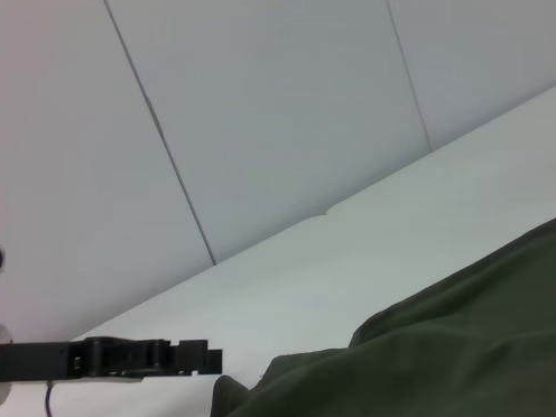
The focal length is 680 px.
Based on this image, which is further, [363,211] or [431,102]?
[431,102]

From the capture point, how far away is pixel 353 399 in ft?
1.469

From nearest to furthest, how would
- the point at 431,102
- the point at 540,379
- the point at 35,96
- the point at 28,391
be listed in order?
the point at 540,379 → the point at 28,391 → the point at 35,96 → the point at 431,102

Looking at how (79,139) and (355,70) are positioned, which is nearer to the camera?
(79,139)

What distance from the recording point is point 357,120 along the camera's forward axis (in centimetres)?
97.9

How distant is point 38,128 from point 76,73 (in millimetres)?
78

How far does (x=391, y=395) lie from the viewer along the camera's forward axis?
437 millimetres

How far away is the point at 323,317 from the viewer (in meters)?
0.607

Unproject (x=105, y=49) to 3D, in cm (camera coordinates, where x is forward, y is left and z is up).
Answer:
(81.8, 20.4, 18.9)

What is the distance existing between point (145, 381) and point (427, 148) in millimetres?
602

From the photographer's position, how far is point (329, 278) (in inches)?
27.24

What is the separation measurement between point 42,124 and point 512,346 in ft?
1.915

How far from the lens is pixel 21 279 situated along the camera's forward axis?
2.631ft

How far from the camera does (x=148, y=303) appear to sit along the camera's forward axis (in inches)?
33.13

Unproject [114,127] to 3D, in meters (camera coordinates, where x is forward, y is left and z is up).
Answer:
(0.831, 0.197, 0.098)

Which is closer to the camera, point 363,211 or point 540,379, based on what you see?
point 540,379

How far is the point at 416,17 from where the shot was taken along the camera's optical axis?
1004mm

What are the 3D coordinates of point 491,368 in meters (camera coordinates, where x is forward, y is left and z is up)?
(0.426, -0.134, -0.100)

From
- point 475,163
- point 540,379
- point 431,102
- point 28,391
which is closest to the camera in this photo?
point 540,379

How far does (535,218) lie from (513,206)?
0.155ft

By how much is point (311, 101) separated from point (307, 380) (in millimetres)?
548

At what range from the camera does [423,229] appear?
2.375 feet

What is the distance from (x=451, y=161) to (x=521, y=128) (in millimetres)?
121
